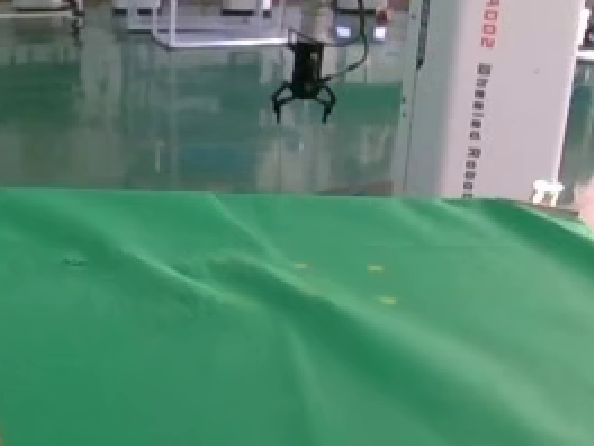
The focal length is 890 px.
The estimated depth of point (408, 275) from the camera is 0.65 m.
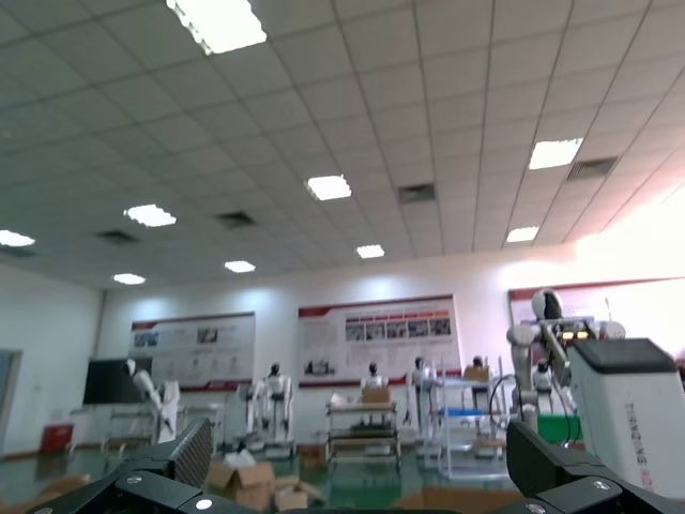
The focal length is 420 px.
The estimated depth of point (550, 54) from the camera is 1.85 m.
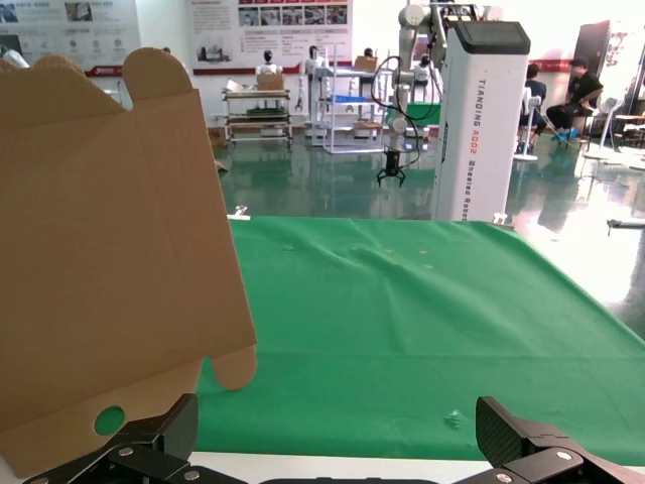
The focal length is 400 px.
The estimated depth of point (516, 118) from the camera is 1.20 m.
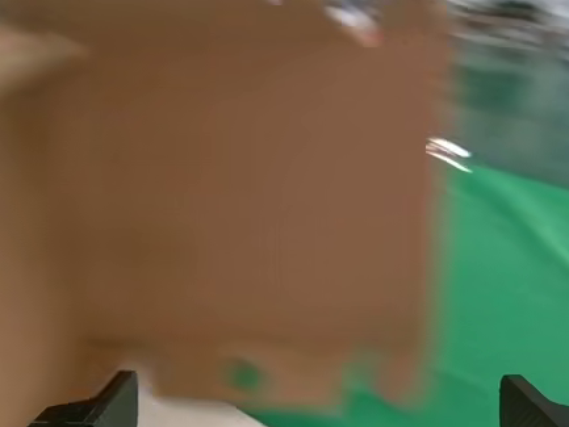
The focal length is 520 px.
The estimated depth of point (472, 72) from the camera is 3.04 m.
